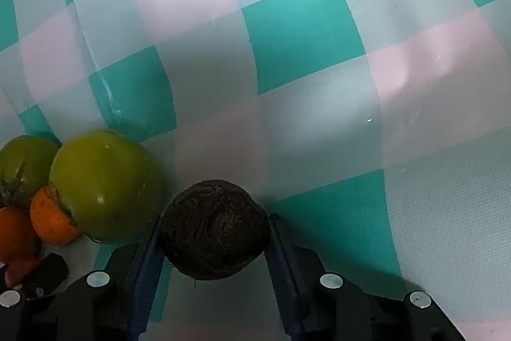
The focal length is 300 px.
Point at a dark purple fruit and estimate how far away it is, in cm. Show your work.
Location: (211, 229)
Opposite edges: (172, 263), (251, 197)
Span in pixels = sqrt((251 - 172)^2 + (263 - 197)^2) = 103 px
Actual span: about 3.9 cm
Depth = focal length * actual span / span in pixels = 300 * 3.9 / 103 = 11.4 cm
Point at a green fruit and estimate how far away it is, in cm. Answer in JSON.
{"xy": [107, 182], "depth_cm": 13.3}
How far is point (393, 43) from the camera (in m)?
0.099
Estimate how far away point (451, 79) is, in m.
0.074
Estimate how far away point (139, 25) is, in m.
0.170
